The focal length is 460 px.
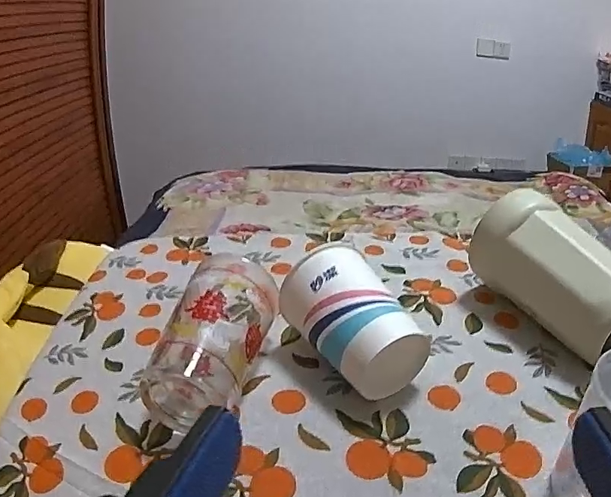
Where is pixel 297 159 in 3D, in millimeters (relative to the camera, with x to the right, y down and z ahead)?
(-49, -432, 2240)

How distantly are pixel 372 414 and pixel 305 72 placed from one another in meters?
2.008

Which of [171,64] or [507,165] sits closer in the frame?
[171,64]

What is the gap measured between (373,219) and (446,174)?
45.4cm

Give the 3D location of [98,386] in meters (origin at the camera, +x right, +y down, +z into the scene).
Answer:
(-0.145, 0.088, 0.283)

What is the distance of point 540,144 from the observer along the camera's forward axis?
214.0 cm

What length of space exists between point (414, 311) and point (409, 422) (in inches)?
4.50

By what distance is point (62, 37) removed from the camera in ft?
3.017

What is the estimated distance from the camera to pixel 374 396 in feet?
0.849

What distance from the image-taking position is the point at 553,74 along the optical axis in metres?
1.963

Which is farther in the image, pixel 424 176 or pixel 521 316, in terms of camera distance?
pixel 424 176

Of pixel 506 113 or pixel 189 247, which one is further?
pixel 506 113

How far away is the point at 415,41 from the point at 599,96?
3.314 feet

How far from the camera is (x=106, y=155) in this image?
1222 mm

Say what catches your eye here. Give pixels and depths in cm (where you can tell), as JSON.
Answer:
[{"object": "cream tumbler", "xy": [560, 276], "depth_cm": 27.7}, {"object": "striped paper cup", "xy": [353, 321], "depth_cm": 25.6}, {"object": "flowered bedspread", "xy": [383, 208], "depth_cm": 122.1}, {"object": "flowered glass", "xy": [210, 340]}]

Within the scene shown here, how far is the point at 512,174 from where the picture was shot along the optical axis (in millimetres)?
1508

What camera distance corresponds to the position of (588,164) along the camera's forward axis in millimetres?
1726

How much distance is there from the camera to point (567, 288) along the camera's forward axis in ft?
0.886
